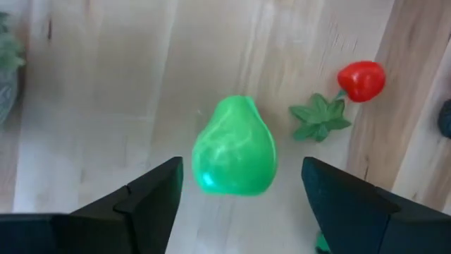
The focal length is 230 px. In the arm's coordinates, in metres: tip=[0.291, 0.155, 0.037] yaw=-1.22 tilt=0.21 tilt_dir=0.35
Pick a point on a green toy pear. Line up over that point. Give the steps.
Green toy pear: pixel (235, 147)
Spot straight below the gripper: (247, 165)
Error right in the picture ~ -0.005 m
Error up in the picture ~ 0.008 m
Picture right, in the arm's axes = (cos(yaw), sin(yaw)) = (cos(-1.22), sin(-1.22)) = (0.344, -0.939)
Picture up, in the arm's axes = (-sin(yaw), cos(yaw)) = (0.939, 0.344)
Move = error right * picture right + error up * picture up = -0.005 * (0.344, -0.939) + 0.008 * (0.939, 0.344) = (0.006, 0.007) m
Target = tip + move = (0.291, 0.155) + (0.006, 0.007) = (0.297, 0.162) m
Length of the move = sqrt(0.006**2 + 0.007**2) = 0.009 m
Lined up to begin with (within 0.02 m)? 0.009 < 0.02, so yes
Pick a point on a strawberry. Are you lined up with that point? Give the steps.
Strawberry: pixel (361, 80)
Spot straight below the gripper: (247, 165)
Error right in the picture ~ 0.070 m
Error up in the picture ~ 0.044 m
Picture right, in the arm's axes = (cos(yaw), sin(yaw)) = (cos(-1.22), sin(-1.22)) = (0.344, -0.939)
Picture up, in the arm's axes = (-sin(yaw), cos(yaw)) = (0.939, 0.344)
Move = error right * picture right + error up * picture up = 0.070 * (0.344, -0.939) + 0.044 * (0.939, 0.344) = (0.065, -0.051) m
Target = tip + move = (0.291, 0.155) + (0.065, -0.051) = (0.356, 0.104) m
Length of the move = sqrt(0.065**2 + (-0.051)**2) = 0.083 m
Lined up (within 0.02 m)? 0.083 >= 0.02, so no
